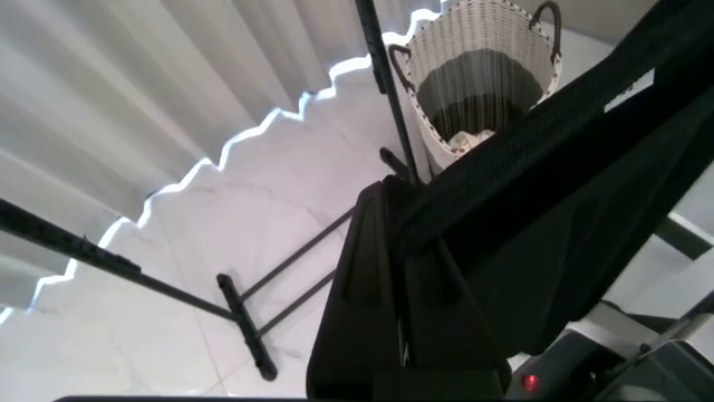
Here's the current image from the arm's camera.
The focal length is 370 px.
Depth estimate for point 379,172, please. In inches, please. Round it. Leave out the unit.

51

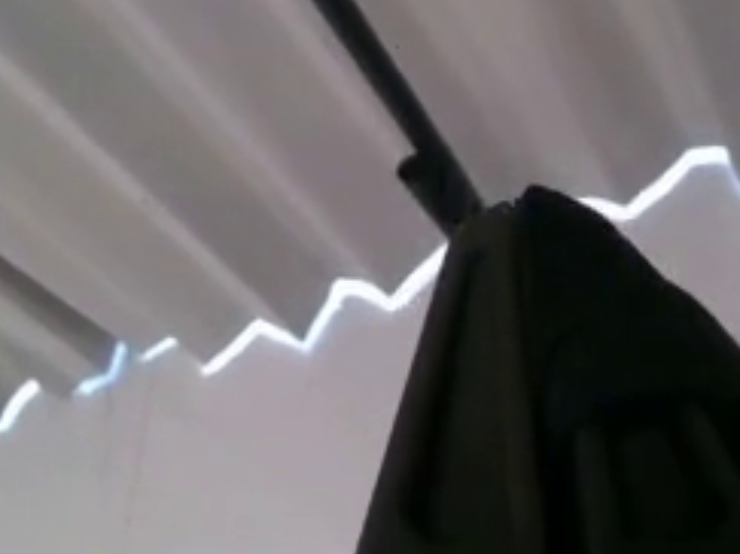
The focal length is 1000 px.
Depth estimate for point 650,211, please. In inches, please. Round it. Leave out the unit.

58

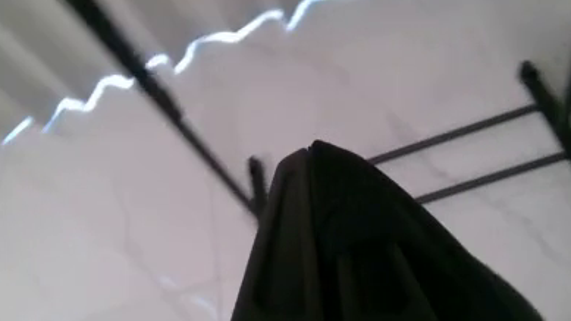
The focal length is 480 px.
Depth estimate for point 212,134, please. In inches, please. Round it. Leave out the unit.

55

